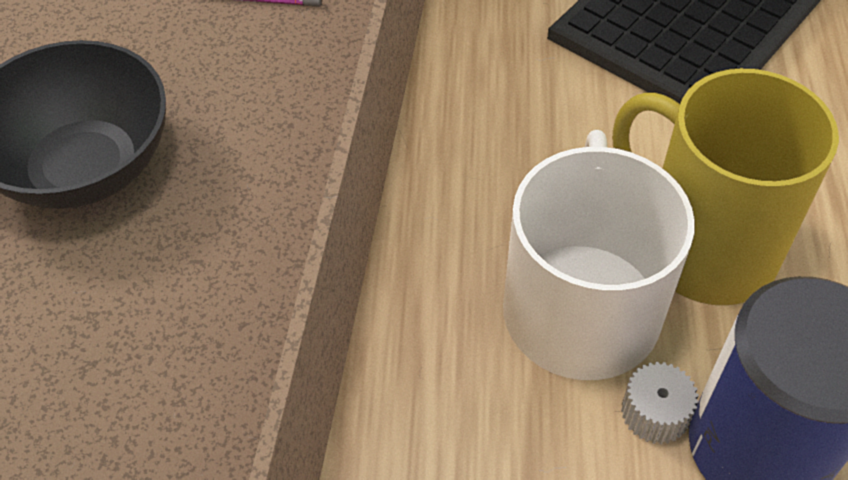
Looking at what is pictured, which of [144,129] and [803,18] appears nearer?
[144,129]

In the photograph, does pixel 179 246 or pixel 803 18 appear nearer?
pixel 179 246

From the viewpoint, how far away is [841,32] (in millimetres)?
725

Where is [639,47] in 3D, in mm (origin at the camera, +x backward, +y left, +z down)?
(-693, -144, -129)

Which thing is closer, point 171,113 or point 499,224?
point 499,224

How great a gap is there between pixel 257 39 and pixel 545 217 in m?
0.263

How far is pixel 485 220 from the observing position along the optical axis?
63.0 cm

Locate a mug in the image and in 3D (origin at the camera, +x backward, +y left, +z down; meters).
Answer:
(750, 145), at (-0.593, -0.187, -0.054)

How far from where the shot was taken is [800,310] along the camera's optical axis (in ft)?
1.515

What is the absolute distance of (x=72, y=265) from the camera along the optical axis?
60.8 centimetres

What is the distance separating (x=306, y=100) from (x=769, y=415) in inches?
14.51

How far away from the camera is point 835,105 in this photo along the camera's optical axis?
0.684 m

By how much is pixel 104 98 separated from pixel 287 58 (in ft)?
0.408

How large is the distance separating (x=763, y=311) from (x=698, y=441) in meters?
0.093

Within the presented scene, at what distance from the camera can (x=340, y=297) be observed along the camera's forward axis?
53.1cm

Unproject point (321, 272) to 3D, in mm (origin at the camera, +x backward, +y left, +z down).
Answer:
(-471, 47, 15)

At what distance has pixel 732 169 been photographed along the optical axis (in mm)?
613

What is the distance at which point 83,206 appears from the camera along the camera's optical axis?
24.97 inches
